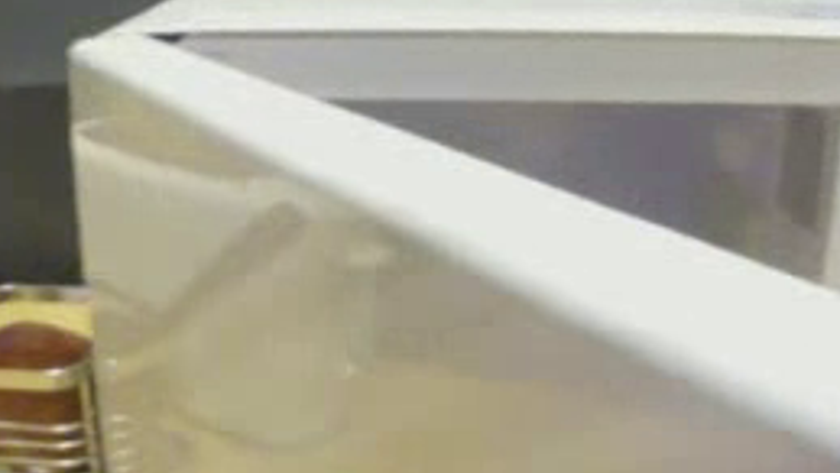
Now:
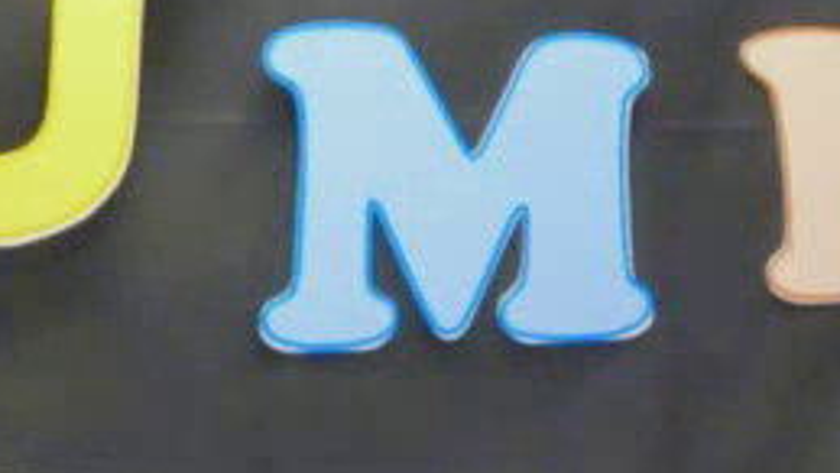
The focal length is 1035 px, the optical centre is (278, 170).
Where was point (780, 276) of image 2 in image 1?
out of view
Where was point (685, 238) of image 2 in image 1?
out of view
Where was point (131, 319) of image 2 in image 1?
out of view
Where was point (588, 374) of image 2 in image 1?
out of view
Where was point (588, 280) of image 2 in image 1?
out of view
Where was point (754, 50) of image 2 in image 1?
out of view
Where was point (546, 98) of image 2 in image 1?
out of view
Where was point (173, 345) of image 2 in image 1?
out of view
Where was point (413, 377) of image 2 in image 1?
out of view
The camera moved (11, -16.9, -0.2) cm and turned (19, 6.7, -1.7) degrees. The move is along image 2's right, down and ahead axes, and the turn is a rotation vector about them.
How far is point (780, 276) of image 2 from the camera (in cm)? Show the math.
Same point in image 1: out of view, so can't triangulate
Estimated depth ≈ 93.3 cm
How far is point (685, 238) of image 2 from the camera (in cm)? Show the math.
Same point in image 1: out of view, so can't triangulate
Estimated depth ≈ 94.4 cm
